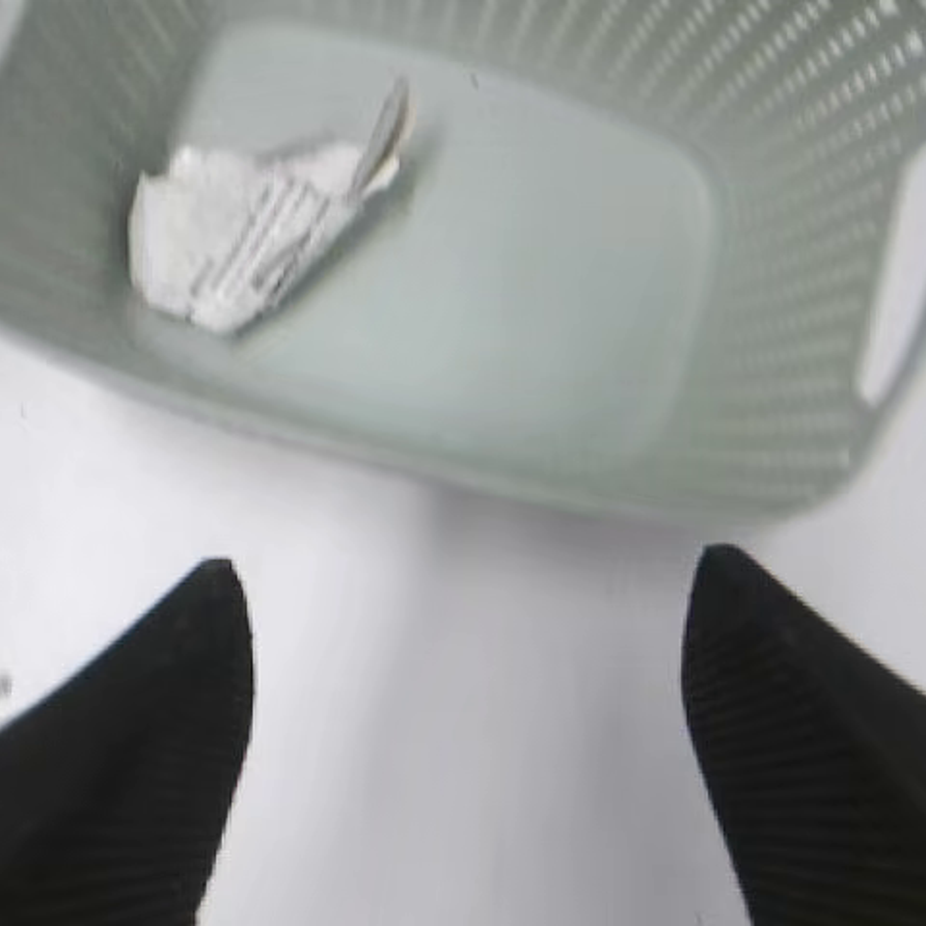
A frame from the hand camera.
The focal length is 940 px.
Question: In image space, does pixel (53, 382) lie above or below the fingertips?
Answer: Above.

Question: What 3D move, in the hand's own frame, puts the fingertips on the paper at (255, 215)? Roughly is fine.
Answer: 58 millimetres left, then 17 millimetres up, then 170 millimetres forward.

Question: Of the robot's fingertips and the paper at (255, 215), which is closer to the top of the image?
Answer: The paper at (255, 215).

